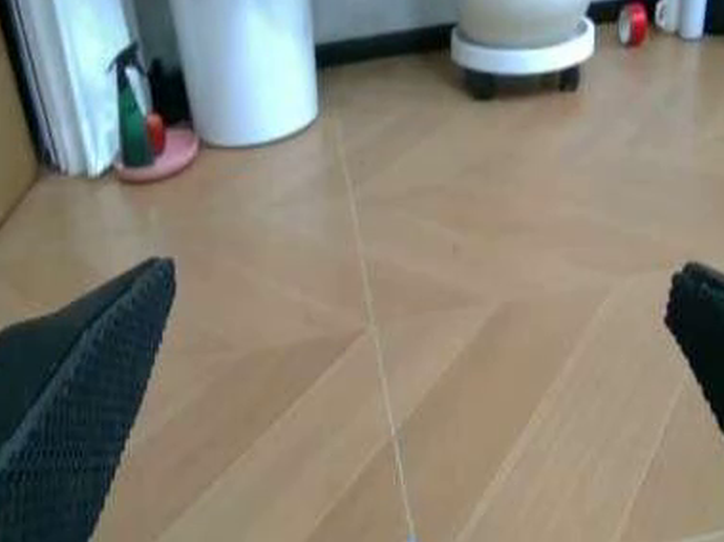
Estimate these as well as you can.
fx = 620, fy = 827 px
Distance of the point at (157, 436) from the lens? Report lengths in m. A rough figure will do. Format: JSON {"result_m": 0.85}
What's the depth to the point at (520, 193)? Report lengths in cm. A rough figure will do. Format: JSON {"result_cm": 126}
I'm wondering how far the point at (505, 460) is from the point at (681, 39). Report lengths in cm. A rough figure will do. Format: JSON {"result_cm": 159}
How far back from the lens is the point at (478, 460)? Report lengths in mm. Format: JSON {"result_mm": 764}
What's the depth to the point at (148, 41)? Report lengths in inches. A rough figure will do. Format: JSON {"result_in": 72}
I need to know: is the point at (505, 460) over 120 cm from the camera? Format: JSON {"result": false}
